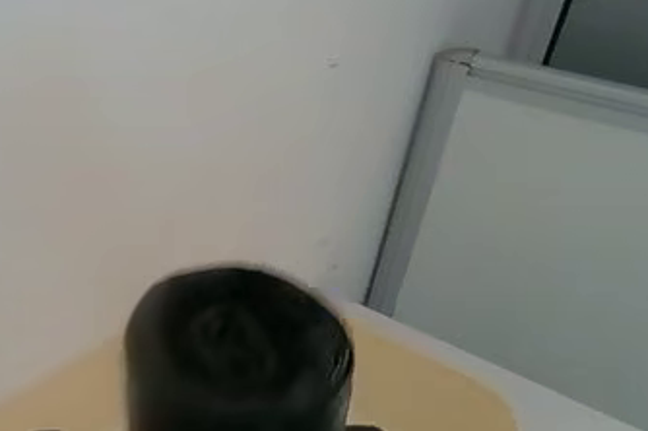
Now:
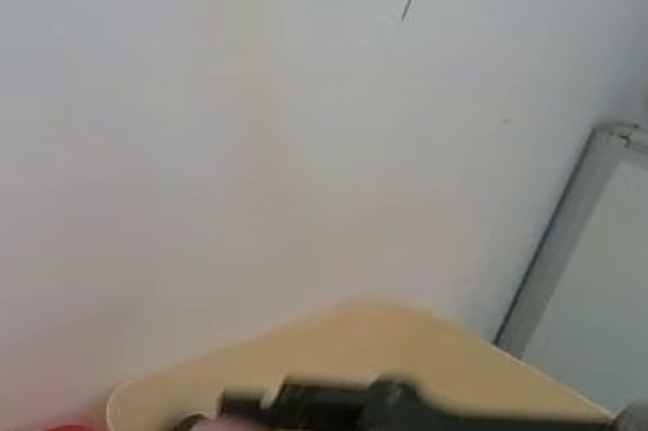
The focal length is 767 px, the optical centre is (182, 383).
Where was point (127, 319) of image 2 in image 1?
out of view
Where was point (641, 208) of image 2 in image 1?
[491, 139]
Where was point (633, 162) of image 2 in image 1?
[480, 89]
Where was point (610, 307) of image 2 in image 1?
[474, 246]
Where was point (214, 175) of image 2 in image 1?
out of view
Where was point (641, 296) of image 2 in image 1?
[503, 231]
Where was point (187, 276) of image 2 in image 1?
out of view
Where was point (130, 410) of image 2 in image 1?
out of view
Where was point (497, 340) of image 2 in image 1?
[368, 293]
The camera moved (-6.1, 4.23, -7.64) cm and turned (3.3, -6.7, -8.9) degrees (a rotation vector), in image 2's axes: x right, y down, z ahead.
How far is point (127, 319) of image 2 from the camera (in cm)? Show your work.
Match in image 1: out of view, so can't triangulate
Estimated depth ≈ 47.8 cm
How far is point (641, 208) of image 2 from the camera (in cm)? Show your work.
Match in image 1: (491, 139)
Lens distortion: small
Without the rotation = (491, 139) rotated by (-3.3, 6.7, 8.9) degrees = (628, 234)
Parallax in y = 234 − 208 = 26 px
Pixels from centre = 234 − 383 = -149 px
Depth = (focal length × move down − pixels from centre × move ahead) / parallax = (767 × 4.23 − (-149) × (-7.64)) / 26 = (3244.41 − 1138.36) / 26 = 2106.05 / 26 = 81.0 cm
